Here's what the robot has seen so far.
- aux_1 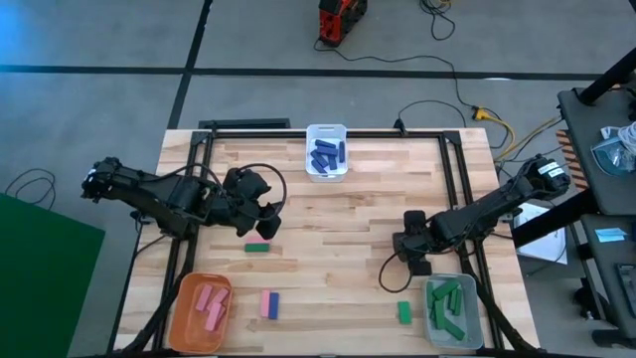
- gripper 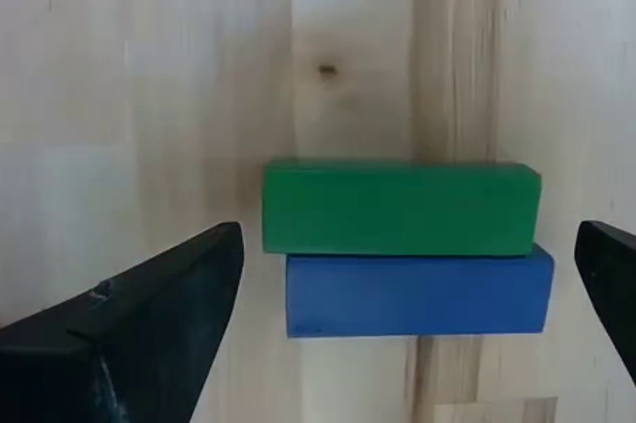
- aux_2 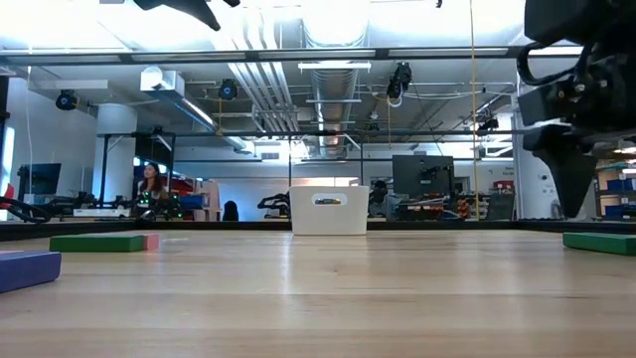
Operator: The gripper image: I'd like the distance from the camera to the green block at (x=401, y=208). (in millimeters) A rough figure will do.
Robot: 120
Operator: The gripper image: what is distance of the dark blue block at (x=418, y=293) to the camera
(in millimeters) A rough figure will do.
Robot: 125
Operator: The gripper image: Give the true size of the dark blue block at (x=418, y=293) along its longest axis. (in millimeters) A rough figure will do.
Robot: 74
